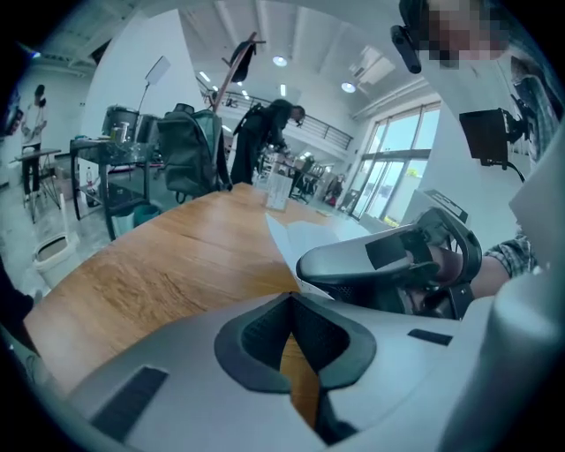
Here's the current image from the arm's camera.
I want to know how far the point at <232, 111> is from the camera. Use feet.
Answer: Looks like 15.5 feet.
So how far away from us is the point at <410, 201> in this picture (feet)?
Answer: Close to 7.9 feet.
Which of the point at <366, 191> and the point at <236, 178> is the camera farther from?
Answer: The point at <366, 191> is the more distant one.
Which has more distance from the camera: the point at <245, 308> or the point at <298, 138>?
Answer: The point at <298, 138> sits farther back.
